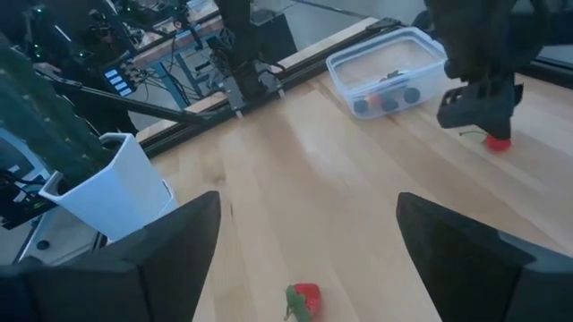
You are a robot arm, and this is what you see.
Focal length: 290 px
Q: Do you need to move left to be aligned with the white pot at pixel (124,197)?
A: Yes.
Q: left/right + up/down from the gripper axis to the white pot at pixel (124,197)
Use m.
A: Left by 0.237m, down by 0.134m.
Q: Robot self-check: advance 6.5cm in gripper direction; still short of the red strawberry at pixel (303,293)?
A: Yes.
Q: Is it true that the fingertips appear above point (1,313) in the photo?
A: Yes.
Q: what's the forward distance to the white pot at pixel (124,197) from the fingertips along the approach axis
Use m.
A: 0.259m.
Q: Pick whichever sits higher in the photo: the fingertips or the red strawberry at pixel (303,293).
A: The fingertips.
